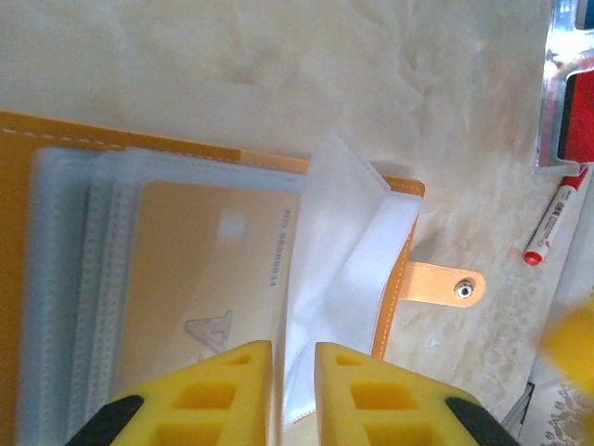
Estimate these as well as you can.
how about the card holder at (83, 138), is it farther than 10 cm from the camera no
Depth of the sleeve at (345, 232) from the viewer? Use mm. 138 mm
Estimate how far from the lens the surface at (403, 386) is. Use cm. 6.9 cm
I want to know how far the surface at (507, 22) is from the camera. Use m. 0.206 m
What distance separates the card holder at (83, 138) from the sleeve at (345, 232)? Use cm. 9.1 cm
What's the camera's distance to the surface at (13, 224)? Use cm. 7.1 cm
